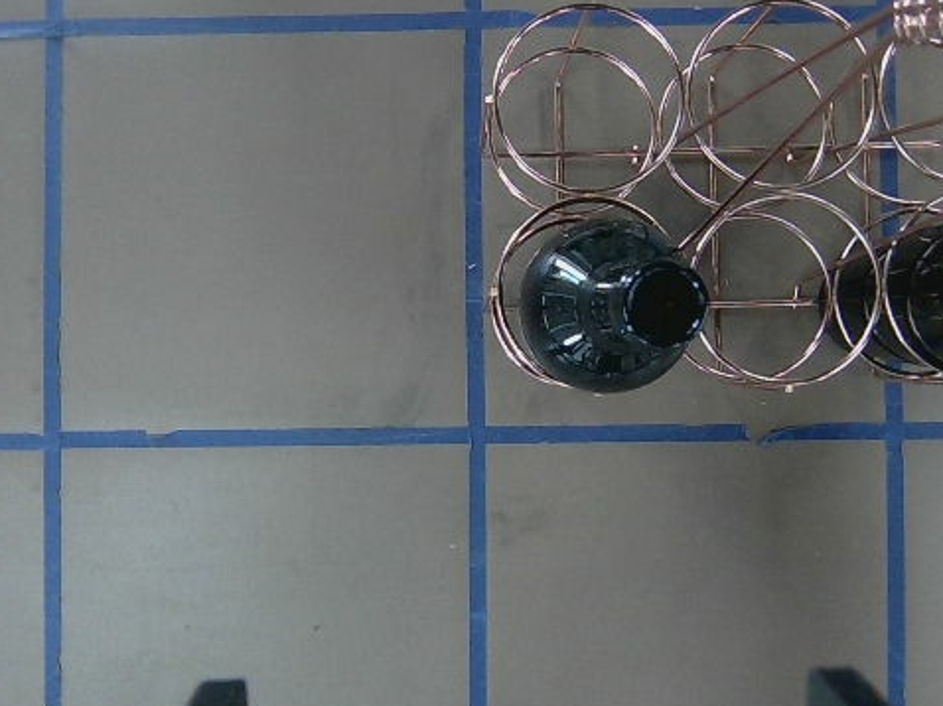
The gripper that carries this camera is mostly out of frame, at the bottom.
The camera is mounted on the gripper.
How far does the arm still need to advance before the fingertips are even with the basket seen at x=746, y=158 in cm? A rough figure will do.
About 37 centimetres along the axis.

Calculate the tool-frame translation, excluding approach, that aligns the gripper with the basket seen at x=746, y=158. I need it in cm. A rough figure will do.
Shift 15 centimetres to the right and 14 centimetres up.

